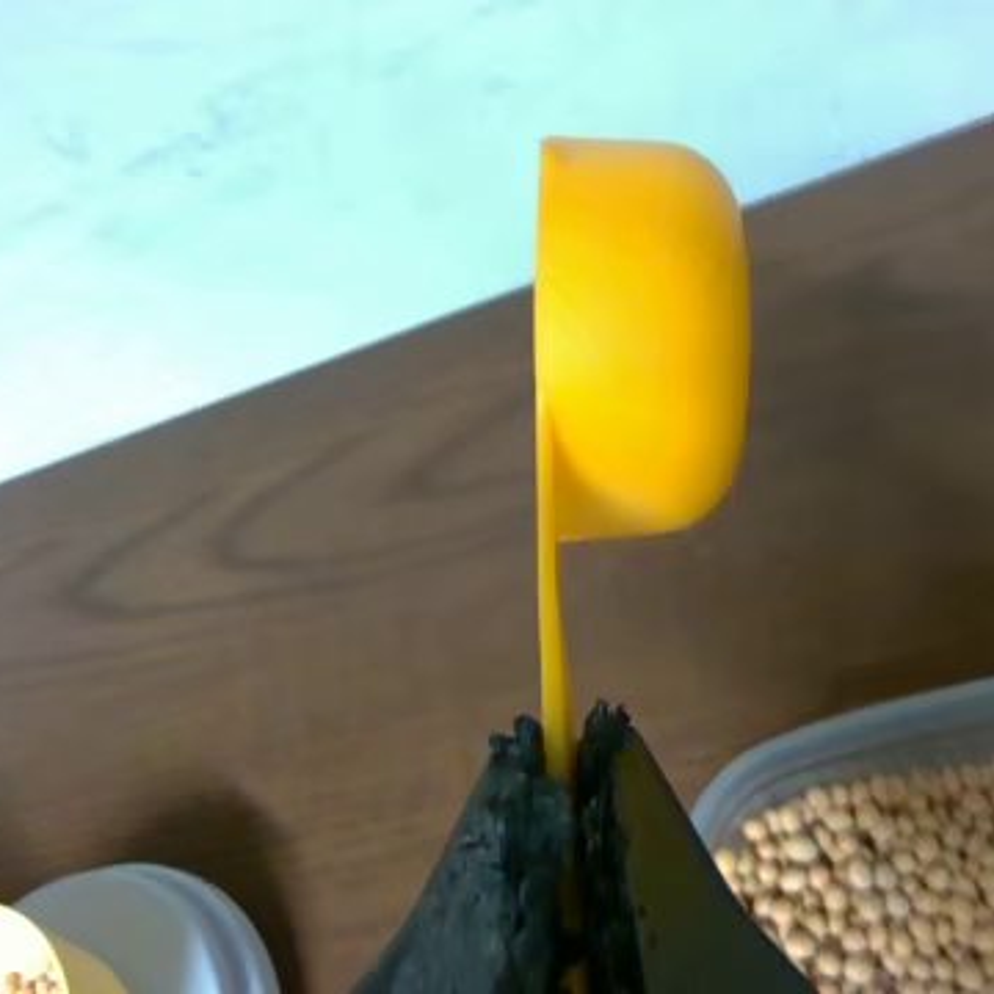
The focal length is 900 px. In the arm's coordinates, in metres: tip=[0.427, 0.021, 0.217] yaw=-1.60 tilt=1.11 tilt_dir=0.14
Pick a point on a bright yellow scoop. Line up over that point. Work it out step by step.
Bright yellow scoop: pixel (644, 321)
Where the gripper would land: below the picture
Gap right in the picture ≈ 0.017 m
Gap up in the picture ≈ 0.059 m
Picture right, in the arm's axes = (cos(yaw), sin(yaw)) = (cos(-1.60), sin(-1.60)) = (-0.029, -1.000)
Picture up, in the arm's axes = (-sin(yaw), cos(yaw)) = (1.000, -0.029)
Move = gap right * picture right + gap up * picture up = 0.017 * (-0.029, -1.000) + 0.059 * (1.000, -0.029) = (0.059, -0.019) m
New position = tip + move = (0.427, 0.021) + (0.059, -0.019) = (0.486, 0.002) m
Length of the move = sqrt(0.059^2 + (-0.019)^2) = 0.062 m
Lined up to begin with (within 0.02 m)? 0.062 >= 0.02, so no
